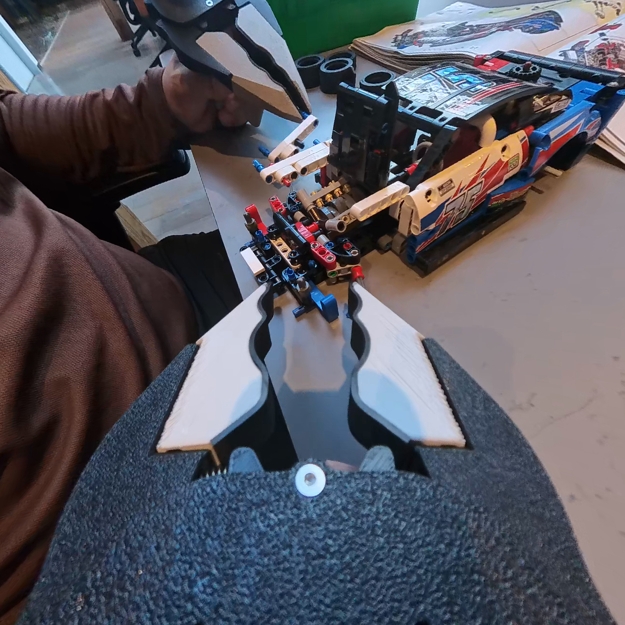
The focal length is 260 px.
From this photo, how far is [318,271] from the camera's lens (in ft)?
0.59

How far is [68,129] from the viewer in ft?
0.96

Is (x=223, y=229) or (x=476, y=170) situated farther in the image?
(x=223, y=229)

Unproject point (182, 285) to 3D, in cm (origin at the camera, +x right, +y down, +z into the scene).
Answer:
(-16.2, -3.3, 32.6)

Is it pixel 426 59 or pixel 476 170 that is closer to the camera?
pixel 476 170

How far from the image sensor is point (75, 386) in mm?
166

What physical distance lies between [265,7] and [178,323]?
0.29 metres

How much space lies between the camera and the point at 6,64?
2738 mm

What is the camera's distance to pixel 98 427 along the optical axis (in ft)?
0.57

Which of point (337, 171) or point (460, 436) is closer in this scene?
point (460, 436)

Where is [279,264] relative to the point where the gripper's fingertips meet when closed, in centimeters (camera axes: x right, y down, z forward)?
(-2.3, -2.0, 3.3)

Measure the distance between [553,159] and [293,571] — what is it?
0.31 meters

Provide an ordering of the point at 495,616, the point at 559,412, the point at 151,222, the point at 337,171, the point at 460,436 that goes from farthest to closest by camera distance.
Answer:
the point at 151,222 > the point at 337,171 > the point at 559,412 > the point at 460,436 > the point at 495,616

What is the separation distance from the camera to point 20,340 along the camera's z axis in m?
0.15

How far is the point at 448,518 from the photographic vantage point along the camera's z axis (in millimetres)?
47

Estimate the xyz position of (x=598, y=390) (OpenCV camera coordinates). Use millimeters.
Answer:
(146, 40, 133)

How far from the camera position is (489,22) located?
0.33 metres

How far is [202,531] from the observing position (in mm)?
45

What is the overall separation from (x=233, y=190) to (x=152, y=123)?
0.468 feet

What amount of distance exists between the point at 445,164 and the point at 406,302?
9.2 cm

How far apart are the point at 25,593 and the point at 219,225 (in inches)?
10.78

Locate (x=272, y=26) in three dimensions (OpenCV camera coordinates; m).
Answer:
(-0.034, -0.248, 0.228)

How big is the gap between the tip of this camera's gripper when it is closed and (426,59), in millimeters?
340

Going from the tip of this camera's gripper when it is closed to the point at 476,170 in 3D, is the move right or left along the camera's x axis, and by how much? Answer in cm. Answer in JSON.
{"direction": "right", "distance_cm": 10.1}

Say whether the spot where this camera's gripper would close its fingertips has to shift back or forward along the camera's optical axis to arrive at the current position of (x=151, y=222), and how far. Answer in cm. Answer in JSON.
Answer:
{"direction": "forward", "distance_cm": 125.4}

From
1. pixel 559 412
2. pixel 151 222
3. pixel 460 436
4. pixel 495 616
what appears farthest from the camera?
pixel 151 222

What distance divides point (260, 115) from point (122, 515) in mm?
308
